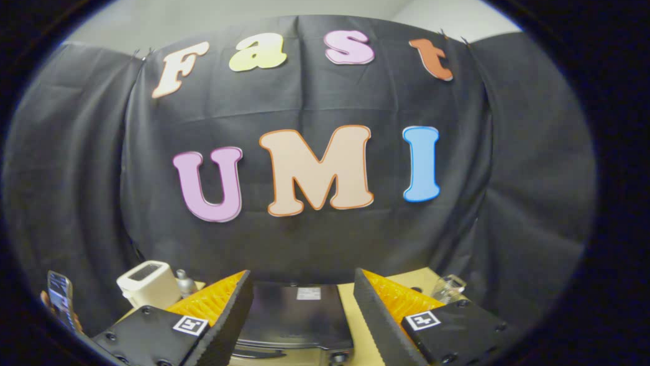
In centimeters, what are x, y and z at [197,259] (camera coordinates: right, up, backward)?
(-52.9, -36.6, -67.5)

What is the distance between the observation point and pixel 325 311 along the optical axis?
12.57 inches

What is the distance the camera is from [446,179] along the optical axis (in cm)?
71.1

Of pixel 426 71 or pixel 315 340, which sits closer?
pixel 315 340

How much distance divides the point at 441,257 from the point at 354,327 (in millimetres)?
542

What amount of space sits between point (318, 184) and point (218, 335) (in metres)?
0.611

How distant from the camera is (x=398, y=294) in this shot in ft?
0.312

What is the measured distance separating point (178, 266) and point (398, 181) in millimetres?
1019

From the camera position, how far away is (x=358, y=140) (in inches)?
25.92

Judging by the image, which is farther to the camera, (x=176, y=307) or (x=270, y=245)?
(x=270, y=245)

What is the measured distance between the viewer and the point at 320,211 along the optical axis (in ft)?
2.228

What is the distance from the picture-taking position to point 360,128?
0.657 metres

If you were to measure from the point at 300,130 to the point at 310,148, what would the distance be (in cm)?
7.5

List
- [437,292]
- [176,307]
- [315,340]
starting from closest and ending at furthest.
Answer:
[176,307], [315,340], [437,292]

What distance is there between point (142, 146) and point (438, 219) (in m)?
1.297

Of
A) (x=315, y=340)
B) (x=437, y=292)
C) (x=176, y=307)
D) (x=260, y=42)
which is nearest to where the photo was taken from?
(x=176, y=307)

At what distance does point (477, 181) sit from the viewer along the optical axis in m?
0.741

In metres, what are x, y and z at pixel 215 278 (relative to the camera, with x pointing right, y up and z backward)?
(-0.461, -0.466, -0.689)

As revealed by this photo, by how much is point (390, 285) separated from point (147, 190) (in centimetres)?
95.2

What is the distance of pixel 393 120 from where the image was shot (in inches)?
26.33

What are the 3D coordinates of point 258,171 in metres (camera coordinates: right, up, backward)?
(-0.221, 0.047, -0.653)

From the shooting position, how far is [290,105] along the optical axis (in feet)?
2.094

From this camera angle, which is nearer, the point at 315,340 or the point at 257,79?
the point at 315,340
